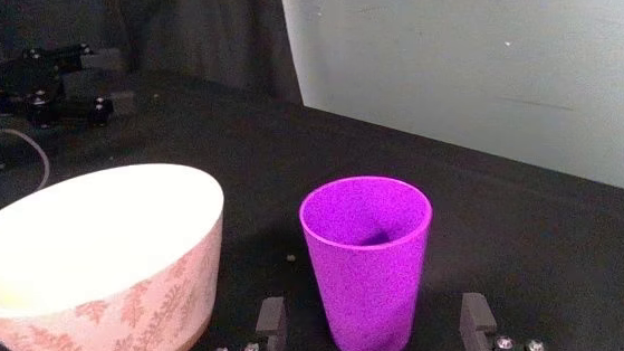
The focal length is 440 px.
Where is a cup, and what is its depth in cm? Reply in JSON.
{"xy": [364, 225], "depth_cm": 25.8}
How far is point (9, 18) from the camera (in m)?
0.718
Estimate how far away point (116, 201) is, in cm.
28.9
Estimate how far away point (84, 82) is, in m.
0.815
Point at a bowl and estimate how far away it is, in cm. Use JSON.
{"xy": [104, 259], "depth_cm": 28.8}
